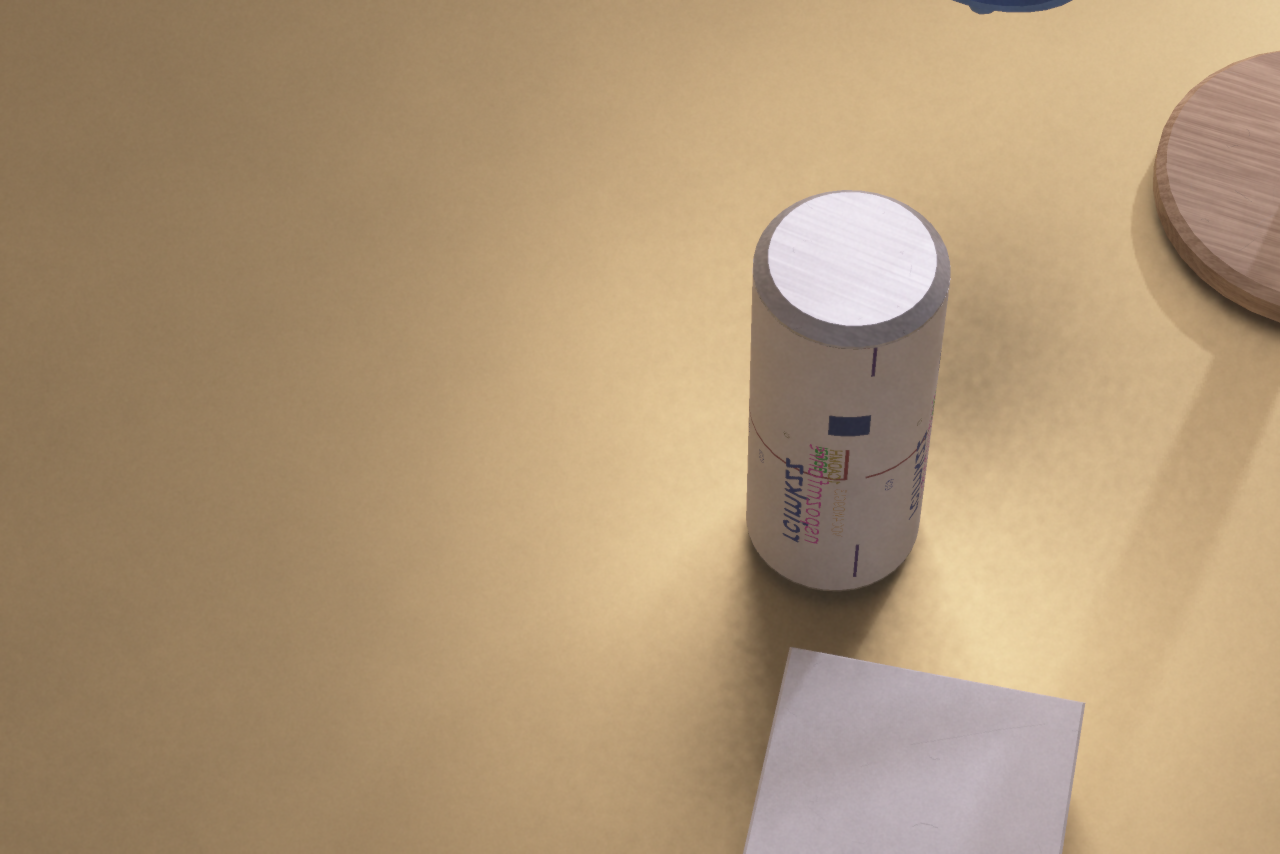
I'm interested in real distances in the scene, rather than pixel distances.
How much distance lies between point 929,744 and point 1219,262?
0.722 feet

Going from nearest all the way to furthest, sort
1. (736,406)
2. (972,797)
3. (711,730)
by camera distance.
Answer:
(972,797) → (711,730) → (736,406)

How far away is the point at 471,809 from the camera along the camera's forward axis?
2.577 feet

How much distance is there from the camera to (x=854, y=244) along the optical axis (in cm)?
72.9

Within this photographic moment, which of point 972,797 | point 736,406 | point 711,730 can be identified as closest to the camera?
point 972,797

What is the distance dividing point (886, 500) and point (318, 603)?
0.18m

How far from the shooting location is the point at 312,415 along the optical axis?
2.835 feet

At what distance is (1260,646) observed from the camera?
811 millimetres

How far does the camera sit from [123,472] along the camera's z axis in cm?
85.3

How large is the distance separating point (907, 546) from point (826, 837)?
0.12m

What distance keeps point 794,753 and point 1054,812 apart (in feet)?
0.23

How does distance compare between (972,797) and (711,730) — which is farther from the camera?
(711,730)

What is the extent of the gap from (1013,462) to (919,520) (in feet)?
0.14

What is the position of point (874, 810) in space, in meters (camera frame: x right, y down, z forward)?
(0.063, 0.103, 0.732)

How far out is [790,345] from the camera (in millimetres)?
725

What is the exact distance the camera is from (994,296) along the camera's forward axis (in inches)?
34.86

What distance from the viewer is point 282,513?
2.767ft

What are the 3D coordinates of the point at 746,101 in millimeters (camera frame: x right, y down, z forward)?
(37, -112, 934)

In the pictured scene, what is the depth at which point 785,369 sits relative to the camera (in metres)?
0.74

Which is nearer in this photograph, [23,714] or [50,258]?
[23,714]

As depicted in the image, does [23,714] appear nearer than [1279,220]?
Yes

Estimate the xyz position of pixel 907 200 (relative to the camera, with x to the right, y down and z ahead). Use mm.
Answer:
(89, -76, 909)

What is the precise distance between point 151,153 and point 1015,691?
0.36 meters
